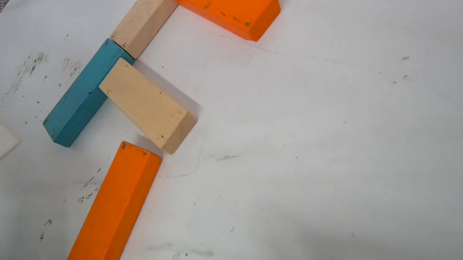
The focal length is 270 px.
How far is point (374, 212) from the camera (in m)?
0.125
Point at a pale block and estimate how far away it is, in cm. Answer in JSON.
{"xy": [155, 5], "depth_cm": 22.2}
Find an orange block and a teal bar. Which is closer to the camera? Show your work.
Orange block: at (95, 253), depth ≈ 16.6 cm
Teal bar: at (82, 100), depth ≈ 21.9 cm
Depths: 16.6 < 21.9
Answer: orange block
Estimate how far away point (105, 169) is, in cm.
20.4
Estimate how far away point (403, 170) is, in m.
0.126
